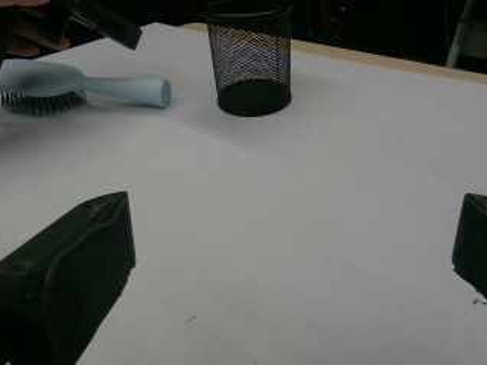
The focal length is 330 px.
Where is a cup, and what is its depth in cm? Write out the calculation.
Location: (248, 57)
Edges: (212, 58), (289, 58)
Span in the image = 289 - 212 = 77 px
Real span ~ 7.6 cm
Distance = focal length * real span / span in the image = 330 * 7.6 / 77 = 32.6 cm
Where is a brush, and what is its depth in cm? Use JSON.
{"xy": [55, 79], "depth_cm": 35.3}
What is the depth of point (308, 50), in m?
0.539
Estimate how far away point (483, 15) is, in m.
1.368
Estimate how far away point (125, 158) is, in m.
0.296
